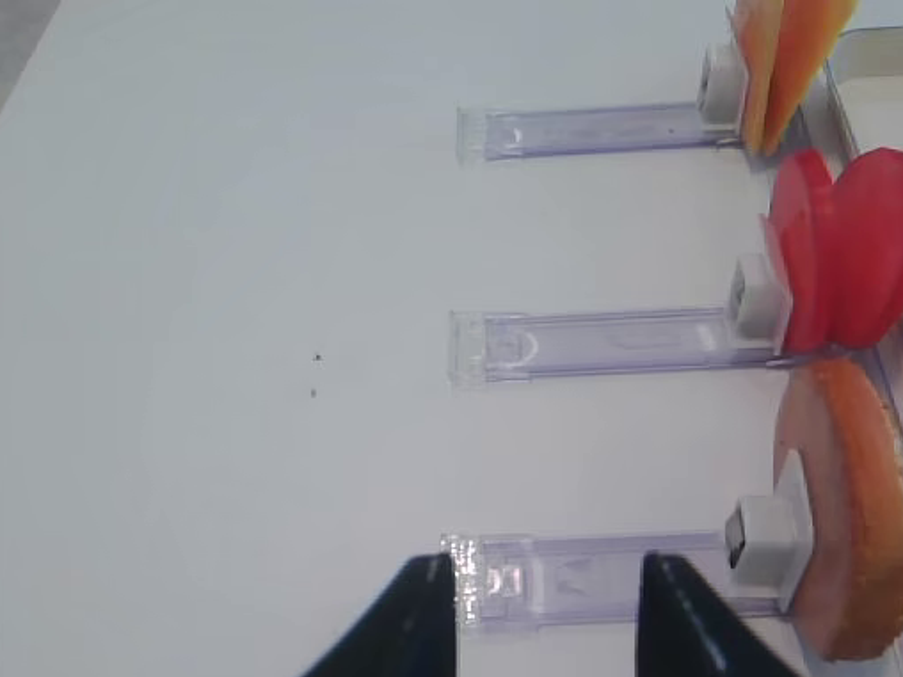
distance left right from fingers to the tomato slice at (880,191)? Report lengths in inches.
5.1 in to the right
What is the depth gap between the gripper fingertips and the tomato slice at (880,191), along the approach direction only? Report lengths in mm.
About 232 mm
